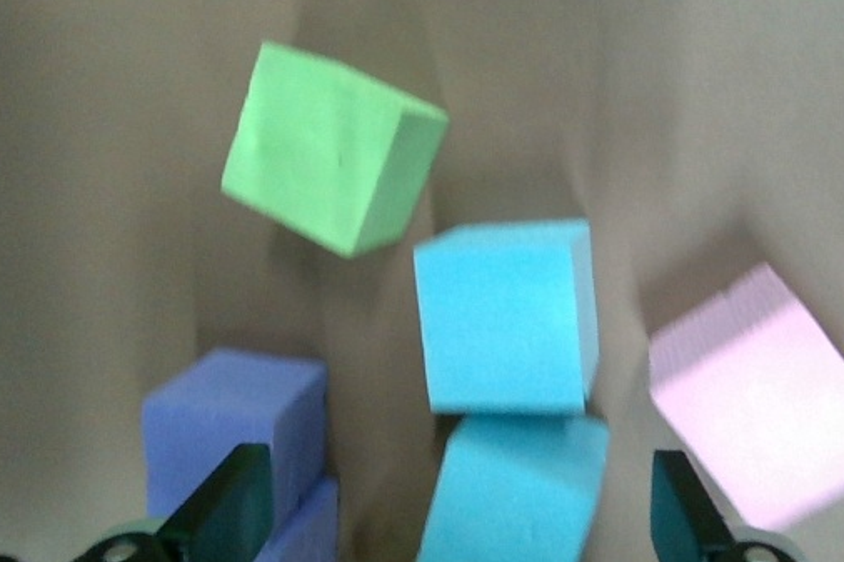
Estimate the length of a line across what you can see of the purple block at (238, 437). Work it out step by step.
Physical size: about 8.1 cm
Opposite edges: (142, 428), (323, 445)
Apparent size = sqrt((323 - 142)^2 + (445 - 428)^2) = 182 px
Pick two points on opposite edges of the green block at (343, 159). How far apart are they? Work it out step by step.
Physical size: about 7.8 cm
Opposite edges: (241, 117), (420, 191)
Apparent size = sqrt((420 - 241)^2 + (191 - 117)^2) = 194 px
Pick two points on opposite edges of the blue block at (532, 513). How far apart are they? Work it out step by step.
Physical size: about 5.9 cm
Opposite edges: (436, 492), (589, 526)
Apparent size = sqrt((589 - 436)^2 + (526 - 492)^2) = 157 px
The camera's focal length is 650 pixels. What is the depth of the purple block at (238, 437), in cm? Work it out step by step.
Depth = focal length * physical size / apparent size = 650 * 8.1 / 182 = 28.9 cm
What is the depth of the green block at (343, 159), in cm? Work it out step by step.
Depth = focal length * physical size / apparent size = 650 * 7.8 / 194 = 26.1 cm
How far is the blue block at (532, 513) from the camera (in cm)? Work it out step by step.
Depth = focal length * physical size / apparent size = 650 * 5.9 / 157 = 24.4 cm
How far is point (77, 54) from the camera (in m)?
0.321
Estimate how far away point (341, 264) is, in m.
0.307
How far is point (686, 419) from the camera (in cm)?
22.3
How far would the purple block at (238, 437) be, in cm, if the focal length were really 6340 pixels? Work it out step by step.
Depth = focal length * physical size / apparent size = 6340 * 8.1 / 182 = 282.2 cm
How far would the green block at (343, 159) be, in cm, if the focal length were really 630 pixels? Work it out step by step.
Depth = focal length * physical size / apparent size = 630 * 7.8 / 194 = 25.3 cm
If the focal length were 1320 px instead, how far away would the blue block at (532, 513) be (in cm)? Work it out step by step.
Depth = focal length * physical size / apparent size = 1320 * 5.9 / 157 = 49.6 cm
